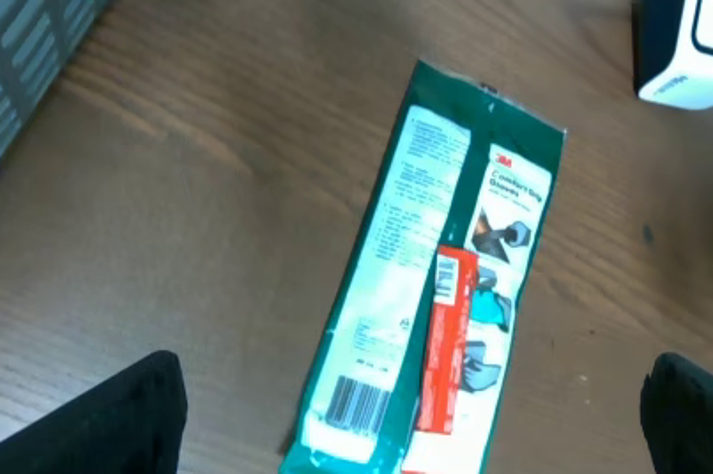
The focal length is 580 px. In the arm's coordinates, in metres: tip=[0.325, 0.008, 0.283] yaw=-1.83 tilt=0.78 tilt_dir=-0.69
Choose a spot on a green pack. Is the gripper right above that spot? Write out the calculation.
Green pack: pixel (432, 306)
Going straight down, the gripper lands at: (226, 334)
Offset right in the image: about 0.131 m
Offset up in the image: about 0.019 m
Image right, in the arm's axes = (cos(yaw), sin(yaw)) = (cos(-1.83), sin(-1.83)) = (-0.256, -0.967)
Image up, in the arm's axes = (-sin(yaw), cos(yaw)) = (0.967, -0.256)
Move = offset right * image right + offset up * image up = 0.131 * (-0.256, -0.967) + 0.019 * (0.967, -0.256) = (-0.015, -0.132) m
Goal = tip + move = (0.325, 0.008) + (-0.015, -0.132) = (0.310, -0.124) m
Distance to move = sqrt((-0.015)^2 + (-0.132)^2) = 0.133 m
Lined up (within 0.02 m)? 0.133 >= 0.02, so no
